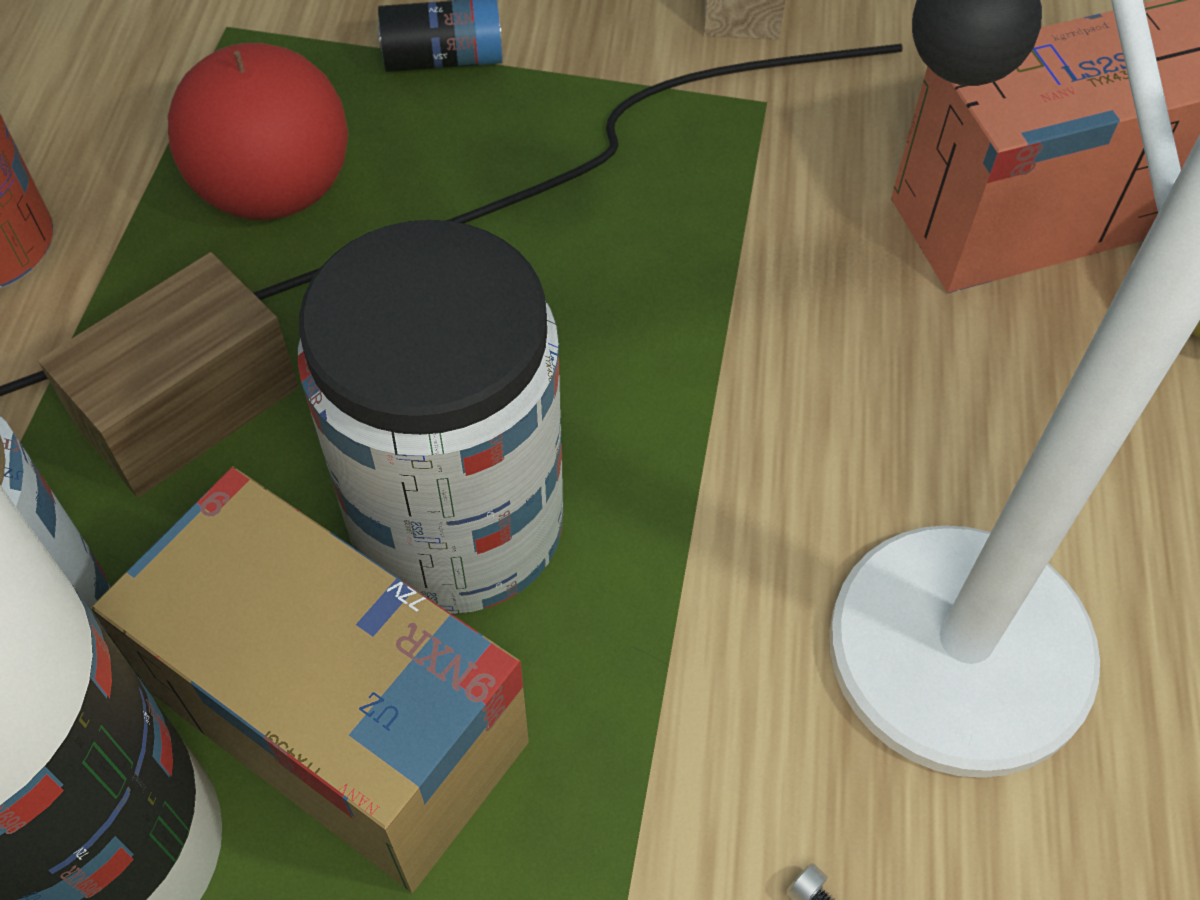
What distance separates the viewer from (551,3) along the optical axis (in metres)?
0.74

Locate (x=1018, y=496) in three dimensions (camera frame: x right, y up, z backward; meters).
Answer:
(0.134, -0.015, -0.433)

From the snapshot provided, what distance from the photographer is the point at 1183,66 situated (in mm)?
586

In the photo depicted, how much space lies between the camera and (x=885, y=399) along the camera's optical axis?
60.5cm

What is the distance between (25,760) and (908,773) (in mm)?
316

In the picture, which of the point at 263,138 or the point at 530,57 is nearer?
the point at 263,138

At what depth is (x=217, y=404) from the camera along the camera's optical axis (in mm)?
570

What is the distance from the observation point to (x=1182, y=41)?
59.5 centimetres

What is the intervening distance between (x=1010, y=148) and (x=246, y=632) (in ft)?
1.18

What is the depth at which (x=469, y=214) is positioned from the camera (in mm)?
653

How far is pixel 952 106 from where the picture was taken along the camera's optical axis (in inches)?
23.02

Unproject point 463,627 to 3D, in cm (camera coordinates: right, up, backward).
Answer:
(-4.6, -6.0, -45.6)

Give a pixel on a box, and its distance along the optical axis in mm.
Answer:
(321, 673), 447 mm

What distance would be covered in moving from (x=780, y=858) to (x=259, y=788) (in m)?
0.20

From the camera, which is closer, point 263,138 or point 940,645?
point 940,645

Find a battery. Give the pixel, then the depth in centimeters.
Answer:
[439, 34], 68.7 centimeters

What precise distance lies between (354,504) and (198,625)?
6.9cm

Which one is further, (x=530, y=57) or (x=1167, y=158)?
(x=530, y=57)

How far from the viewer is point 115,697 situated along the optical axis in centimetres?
38.5
